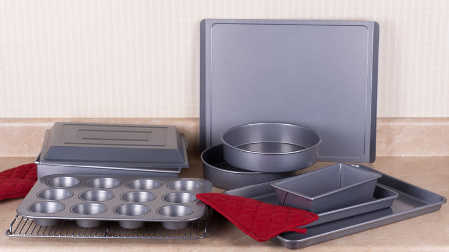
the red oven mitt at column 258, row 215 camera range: 1.436 metres.
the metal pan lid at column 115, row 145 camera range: 1.668 metres.
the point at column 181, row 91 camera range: 1.878 metres.
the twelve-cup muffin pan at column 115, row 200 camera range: 1.491 metres.
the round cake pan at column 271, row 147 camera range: 1.800 metres.
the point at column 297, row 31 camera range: 1.808 metres.
